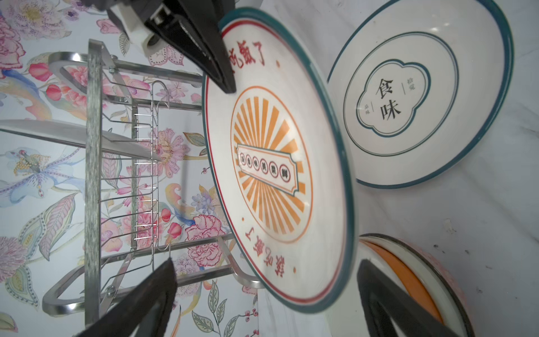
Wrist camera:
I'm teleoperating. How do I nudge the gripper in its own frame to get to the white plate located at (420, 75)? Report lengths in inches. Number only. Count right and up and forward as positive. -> [+6.8, +3.0, +6.4]
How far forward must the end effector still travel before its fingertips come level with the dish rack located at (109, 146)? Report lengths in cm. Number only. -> 16.3
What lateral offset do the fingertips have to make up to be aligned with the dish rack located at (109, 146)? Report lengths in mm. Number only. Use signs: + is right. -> -195
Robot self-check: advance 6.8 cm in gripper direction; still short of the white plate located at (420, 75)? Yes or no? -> Yes.
